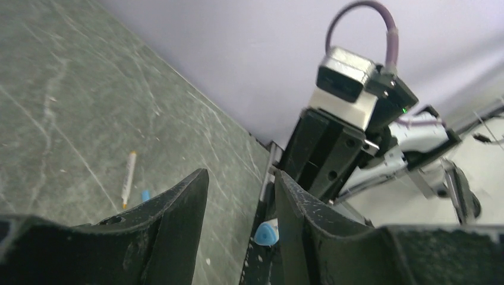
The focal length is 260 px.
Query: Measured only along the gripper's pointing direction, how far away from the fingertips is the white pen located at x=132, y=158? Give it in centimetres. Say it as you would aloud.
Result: Nineteen centimetres
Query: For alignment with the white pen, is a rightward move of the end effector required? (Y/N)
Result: N
